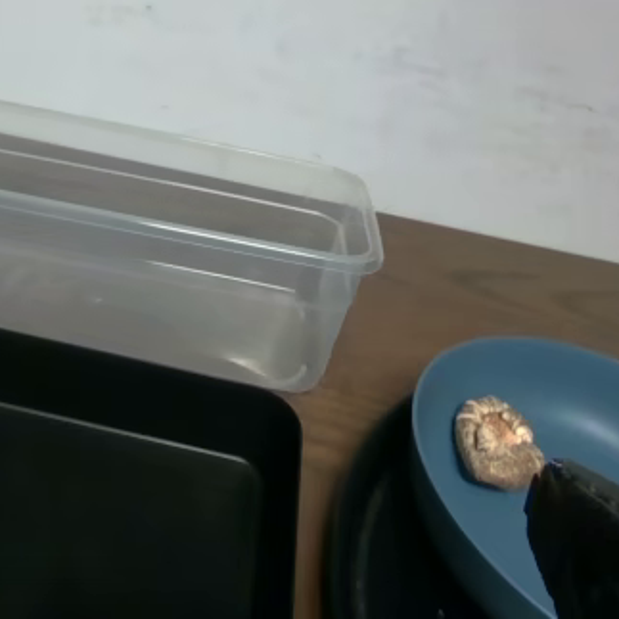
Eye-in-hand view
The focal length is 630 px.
**Question:** left or right to line up w/ the dark blue plate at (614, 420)?
**Answer:** Right.

**Question:** Must the jaws be moved left so they line up with the round black tray at (389, 581)? Reply YES or NO.
**Answer:** NO.

**Question:** In the tool frame, what's the up-or-down component of the offset to the round black tray at (389, 581) from the tool axis?
**Answer:** 0.167 metres down.

**Question:** How far forward along the gripper's axis does the round black tray at (389, 581) sit relative to the gripper's fingertips?
**Answer:** Around 0.113 metres.

**Question:** What's the distance from the claw tips to the shallow black tray at (112, 462)?
**Answer:** Around 0.218 metres.

